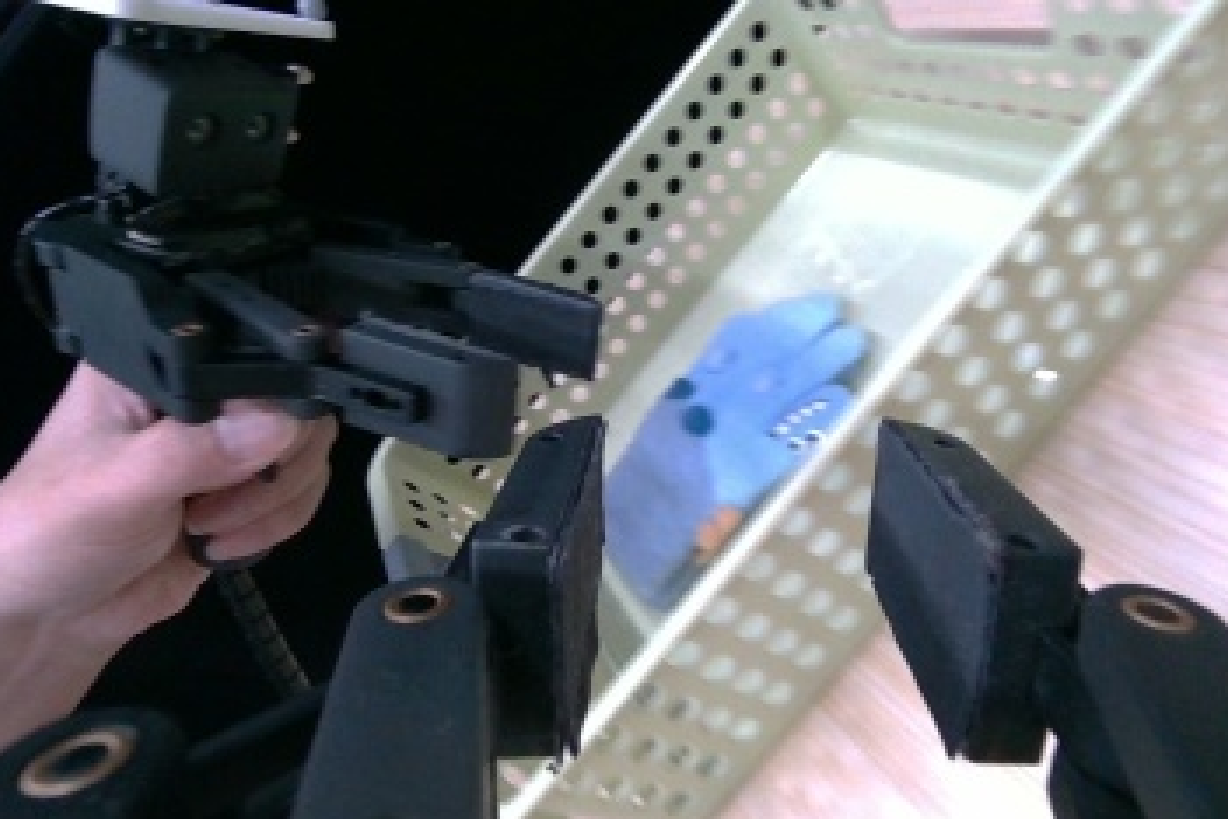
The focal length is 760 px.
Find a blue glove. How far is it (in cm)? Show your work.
Location: (739, 421)
Endpoints: (617, 567), (839, 305)
Size in the image = √((839 - 617)² + (567 - 305)²) = 343 px
True size ≈ 13.5 cm
Depth = focal length × true size / size in the image = 760 × 13.5 / 343 = 29.9 cm
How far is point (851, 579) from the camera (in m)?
0.217
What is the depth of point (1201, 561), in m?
0.192
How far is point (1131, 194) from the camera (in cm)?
19.7
